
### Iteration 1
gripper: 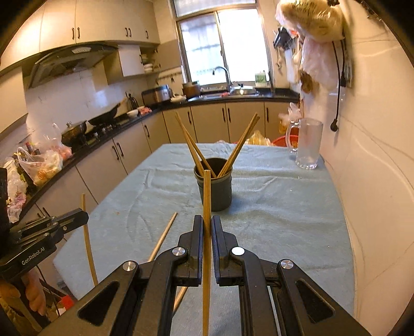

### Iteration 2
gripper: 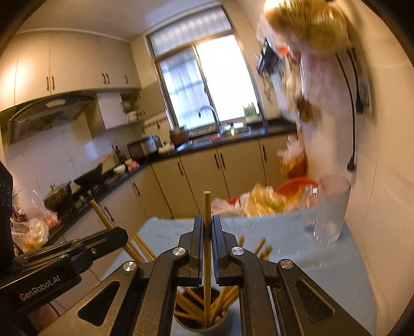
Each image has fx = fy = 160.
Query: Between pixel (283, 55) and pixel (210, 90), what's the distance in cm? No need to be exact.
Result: Approximately 135 centimeters
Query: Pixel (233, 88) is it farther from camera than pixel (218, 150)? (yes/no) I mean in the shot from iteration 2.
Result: Yes
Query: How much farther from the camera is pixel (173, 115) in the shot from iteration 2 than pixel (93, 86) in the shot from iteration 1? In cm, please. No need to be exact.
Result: 78 centimeters
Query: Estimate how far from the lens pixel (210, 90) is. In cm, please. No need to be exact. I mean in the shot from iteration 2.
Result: Approximately 171 centimeters
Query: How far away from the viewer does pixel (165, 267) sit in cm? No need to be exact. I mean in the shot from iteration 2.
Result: Approximately 7 centimeters
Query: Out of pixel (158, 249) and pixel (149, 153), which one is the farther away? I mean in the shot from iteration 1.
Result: Pixel (149, 153)
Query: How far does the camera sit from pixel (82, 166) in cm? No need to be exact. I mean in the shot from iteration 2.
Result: Approximately 129 centimeters
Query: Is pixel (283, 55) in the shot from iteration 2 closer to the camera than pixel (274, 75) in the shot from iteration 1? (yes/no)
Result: Yes
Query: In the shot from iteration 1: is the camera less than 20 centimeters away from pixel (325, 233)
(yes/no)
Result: No
